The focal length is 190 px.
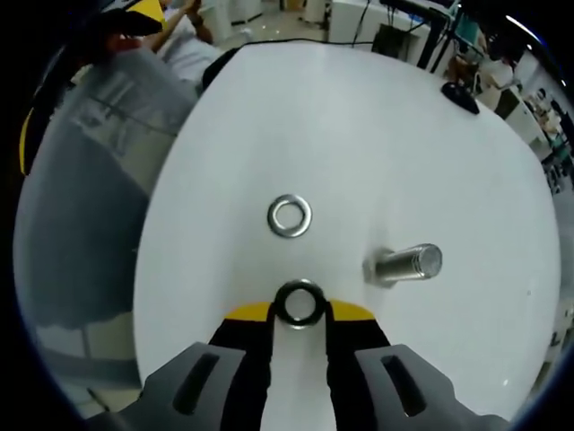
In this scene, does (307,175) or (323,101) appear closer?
(307,175)

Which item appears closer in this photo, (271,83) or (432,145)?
(432,145)

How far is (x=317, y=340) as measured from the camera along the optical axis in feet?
0.401

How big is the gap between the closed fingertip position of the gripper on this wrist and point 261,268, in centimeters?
4.1

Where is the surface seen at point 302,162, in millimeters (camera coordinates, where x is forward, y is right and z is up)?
(167, 8, 51)

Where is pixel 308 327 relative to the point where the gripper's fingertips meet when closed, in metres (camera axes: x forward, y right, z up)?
(-0.001, 0.007, -0.018)

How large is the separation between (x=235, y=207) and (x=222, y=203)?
1.3 cm

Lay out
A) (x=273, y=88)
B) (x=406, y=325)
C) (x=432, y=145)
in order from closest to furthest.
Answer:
(x=406, y=325) < (x=432, y=145) < (x=273, y=88)

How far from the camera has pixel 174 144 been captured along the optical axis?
18.6 cm

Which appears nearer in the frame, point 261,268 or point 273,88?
point 261,268

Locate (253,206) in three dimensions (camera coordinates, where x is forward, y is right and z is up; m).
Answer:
(0.156, -0.033, 0.010)

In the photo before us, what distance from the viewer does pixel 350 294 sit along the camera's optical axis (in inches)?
5.22

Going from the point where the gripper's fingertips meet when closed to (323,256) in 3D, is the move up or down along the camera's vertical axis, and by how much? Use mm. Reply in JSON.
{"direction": "up", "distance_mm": 34}

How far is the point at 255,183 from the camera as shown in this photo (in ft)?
0.534

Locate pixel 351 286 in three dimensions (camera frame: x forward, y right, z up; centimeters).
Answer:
(13.4, 4.4, -5.1)

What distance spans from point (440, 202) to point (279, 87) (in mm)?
237

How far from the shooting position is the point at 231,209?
6.15 inches

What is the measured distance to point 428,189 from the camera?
0.516ft

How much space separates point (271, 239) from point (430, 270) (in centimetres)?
11.3

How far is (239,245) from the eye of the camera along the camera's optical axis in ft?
0.481

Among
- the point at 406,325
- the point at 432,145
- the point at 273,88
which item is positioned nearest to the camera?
the point at 406,325

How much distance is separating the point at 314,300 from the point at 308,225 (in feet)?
0.188

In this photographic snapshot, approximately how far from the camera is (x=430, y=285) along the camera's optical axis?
129 mm

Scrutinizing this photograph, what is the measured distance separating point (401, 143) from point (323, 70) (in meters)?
0.166

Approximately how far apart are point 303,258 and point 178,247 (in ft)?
0.365

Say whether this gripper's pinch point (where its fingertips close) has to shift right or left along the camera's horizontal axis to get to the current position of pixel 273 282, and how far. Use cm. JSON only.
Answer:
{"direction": "left", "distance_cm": 1.9}

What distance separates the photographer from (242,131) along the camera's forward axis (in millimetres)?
183
